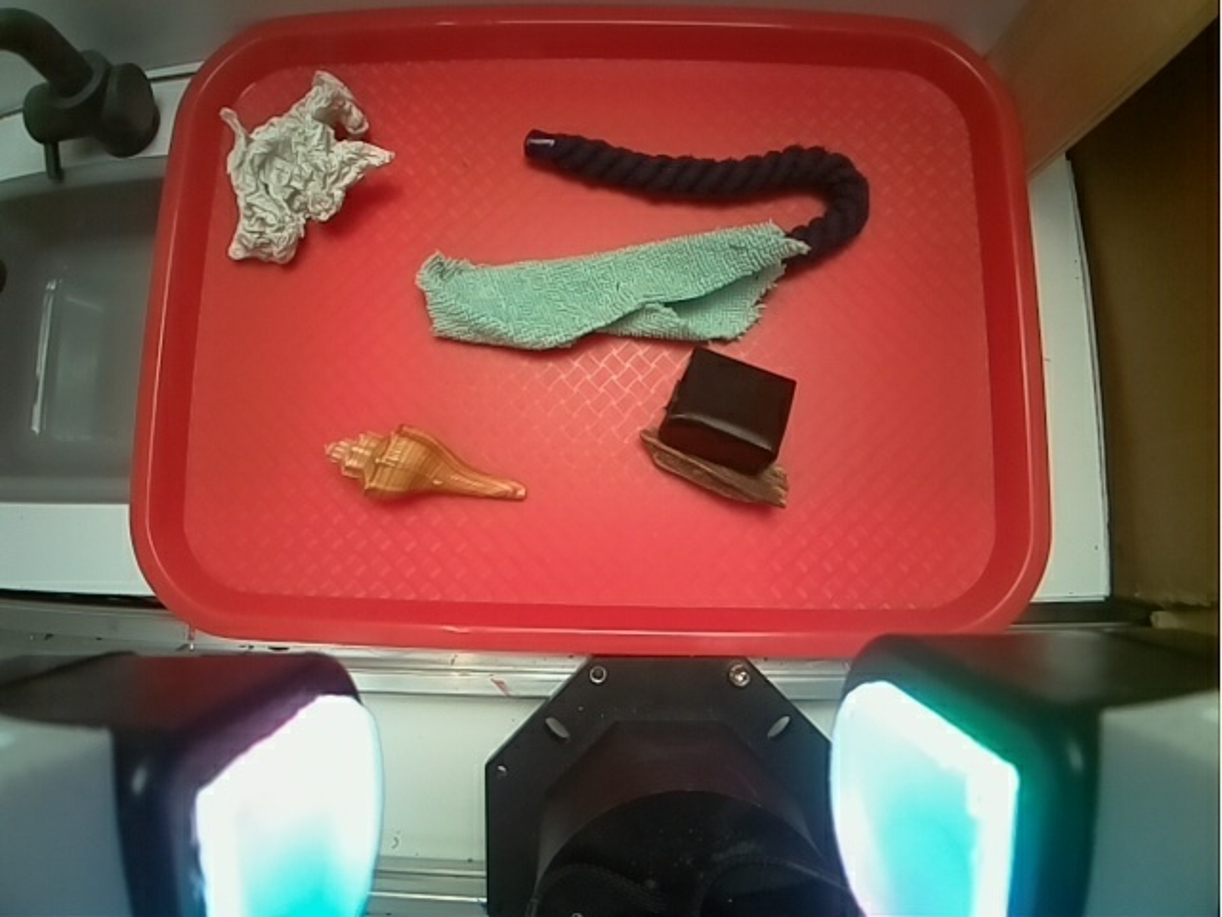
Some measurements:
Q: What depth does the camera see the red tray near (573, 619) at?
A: 27.7 centimeters
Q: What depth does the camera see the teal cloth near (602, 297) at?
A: 28.3 centimeters
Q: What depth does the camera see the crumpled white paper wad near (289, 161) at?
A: 28.0 centimeters
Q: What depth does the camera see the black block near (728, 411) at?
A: 25.7 centimeters
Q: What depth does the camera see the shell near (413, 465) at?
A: 27.2 centimeters
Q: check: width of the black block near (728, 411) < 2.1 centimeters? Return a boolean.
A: False
